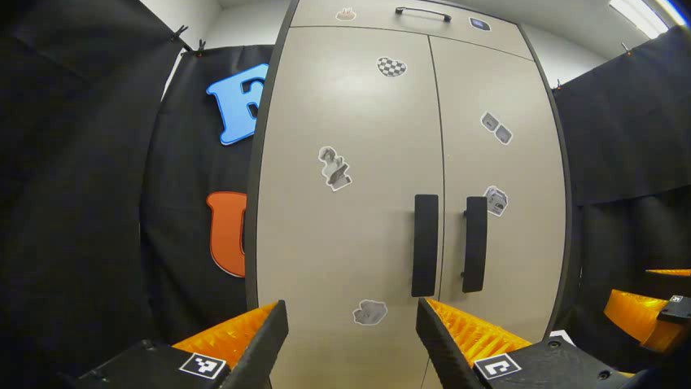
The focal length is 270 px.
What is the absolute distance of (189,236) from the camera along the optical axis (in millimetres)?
756

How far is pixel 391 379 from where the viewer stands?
1.057ft

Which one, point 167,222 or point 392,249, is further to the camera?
point 167,222

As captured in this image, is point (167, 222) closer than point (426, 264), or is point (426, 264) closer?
point (426, 264)

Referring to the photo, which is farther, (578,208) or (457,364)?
(578,208)

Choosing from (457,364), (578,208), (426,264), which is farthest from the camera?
(578,208)

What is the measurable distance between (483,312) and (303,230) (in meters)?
0.32

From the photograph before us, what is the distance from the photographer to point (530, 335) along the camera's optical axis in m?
0.32

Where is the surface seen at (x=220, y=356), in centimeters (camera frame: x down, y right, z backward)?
(7.3, -5.1, -7.5)

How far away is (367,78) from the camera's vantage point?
1.226ft

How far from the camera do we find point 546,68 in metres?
1.20

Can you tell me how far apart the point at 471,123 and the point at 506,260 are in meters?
0.26

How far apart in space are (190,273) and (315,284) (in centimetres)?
65.0

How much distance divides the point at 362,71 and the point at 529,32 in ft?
6.62

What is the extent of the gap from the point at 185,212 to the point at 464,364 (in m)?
0.91

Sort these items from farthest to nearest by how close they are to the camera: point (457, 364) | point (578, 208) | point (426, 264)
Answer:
point (578, 208)
point (426, 264)
point (457, 364)

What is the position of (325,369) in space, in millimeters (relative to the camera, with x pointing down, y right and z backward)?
(312, -37, -323)

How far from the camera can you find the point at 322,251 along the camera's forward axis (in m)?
0.35

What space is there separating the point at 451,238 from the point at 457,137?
171mm

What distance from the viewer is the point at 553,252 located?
0.34 meters

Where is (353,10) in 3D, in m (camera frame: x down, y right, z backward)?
(-0.410, 0.009, -0.393)

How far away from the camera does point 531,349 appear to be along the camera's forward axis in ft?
0.20

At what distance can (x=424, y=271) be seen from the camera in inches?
12.55
